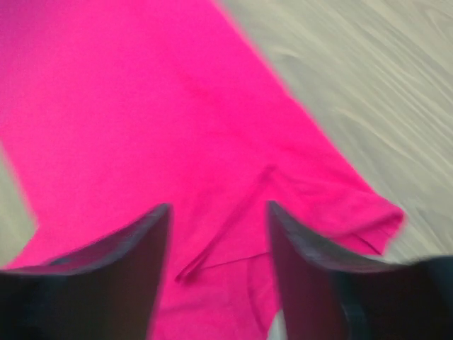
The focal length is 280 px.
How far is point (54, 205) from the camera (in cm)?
35.3
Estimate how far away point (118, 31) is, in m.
0.40
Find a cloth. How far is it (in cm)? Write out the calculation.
Pixel: (139, 104)
Endpoints: (13, 169), (352, 169)
Apparent span = 352 - 13 = 339 px
Actual span: about 43.3 cm
Distance = focal length * actual span / apparent span = 280 * 43.3 / 339 = 35.8 cm
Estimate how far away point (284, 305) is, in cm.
10.6
